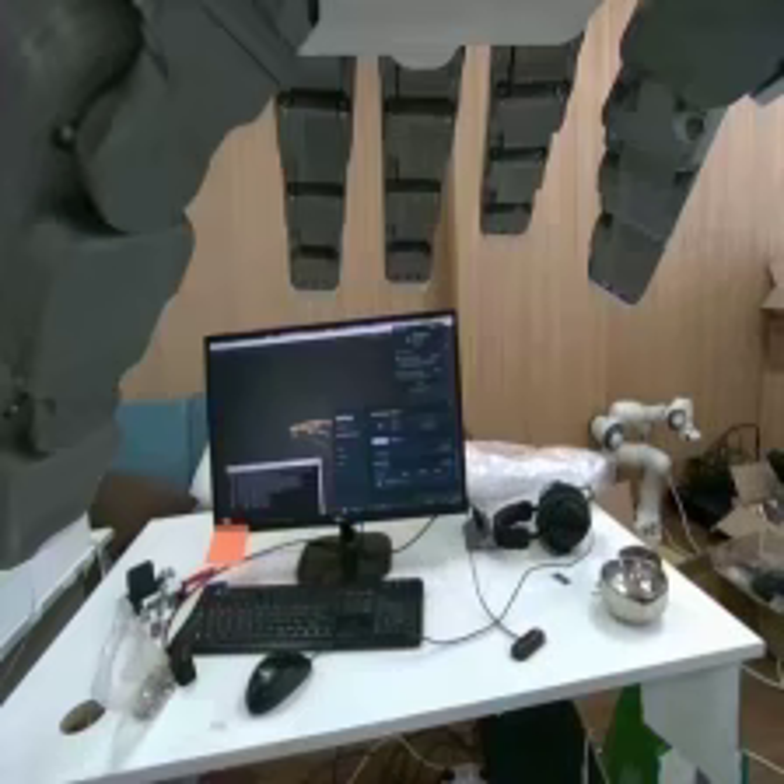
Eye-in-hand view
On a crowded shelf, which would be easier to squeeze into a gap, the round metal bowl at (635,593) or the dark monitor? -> the round metal bowl
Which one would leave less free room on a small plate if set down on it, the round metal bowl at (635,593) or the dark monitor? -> the dark monitor
